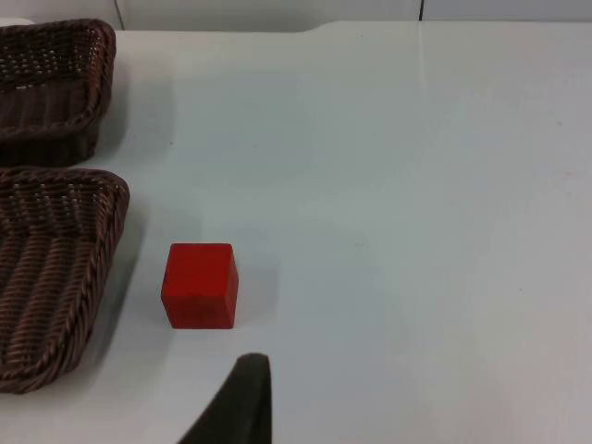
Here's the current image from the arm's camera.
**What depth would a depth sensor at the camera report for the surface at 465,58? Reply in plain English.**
Looks like 0.664 m.

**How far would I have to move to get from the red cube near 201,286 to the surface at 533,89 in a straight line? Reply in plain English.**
About 0.437 m.

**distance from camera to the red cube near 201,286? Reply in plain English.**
Around 0.416 m.

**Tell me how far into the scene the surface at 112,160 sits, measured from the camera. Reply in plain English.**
Roughly 0.578 m from the viewpoint.

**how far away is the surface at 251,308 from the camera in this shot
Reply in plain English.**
0.458 m.

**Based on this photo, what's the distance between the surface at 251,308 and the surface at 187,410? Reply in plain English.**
Just about 0.094 m.

